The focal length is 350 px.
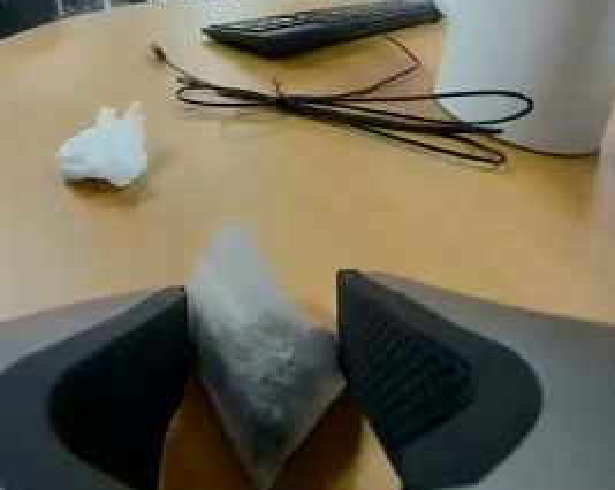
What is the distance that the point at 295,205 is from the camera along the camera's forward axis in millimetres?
166

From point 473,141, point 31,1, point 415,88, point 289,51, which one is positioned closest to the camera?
point 473,141

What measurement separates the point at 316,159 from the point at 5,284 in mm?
162

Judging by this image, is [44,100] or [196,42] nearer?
[44,100]

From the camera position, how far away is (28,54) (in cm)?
30.1

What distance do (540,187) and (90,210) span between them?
0.24 m

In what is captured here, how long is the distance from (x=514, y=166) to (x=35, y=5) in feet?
3.81

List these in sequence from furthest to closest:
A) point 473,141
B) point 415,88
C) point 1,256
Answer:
point 415,88 → point 473,141 → point 1,256

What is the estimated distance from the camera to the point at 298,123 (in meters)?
0.22

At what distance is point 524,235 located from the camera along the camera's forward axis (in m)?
0.16

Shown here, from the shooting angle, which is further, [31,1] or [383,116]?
[31,1]

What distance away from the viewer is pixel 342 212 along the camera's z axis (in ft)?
0.54

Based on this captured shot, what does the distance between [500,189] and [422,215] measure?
0.179 feet

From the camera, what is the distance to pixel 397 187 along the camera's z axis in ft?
0.59

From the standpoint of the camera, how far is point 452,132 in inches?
8.54

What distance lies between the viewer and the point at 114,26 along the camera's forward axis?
0.39 meters

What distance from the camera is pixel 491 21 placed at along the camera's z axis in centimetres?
18.0

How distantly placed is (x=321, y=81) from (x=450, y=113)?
4.26 inches

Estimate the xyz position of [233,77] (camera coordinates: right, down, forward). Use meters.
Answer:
(-0.062, -0.140, 0.266)

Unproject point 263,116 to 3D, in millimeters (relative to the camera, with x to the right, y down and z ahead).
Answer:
(-29, -86, 222)

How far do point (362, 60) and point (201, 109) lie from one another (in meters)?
0.18

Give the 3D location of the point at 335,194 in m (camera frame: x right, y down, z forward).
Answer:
(0.014, -0.024, 0.173)

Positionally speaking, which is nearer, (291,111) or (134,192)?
(134,192)
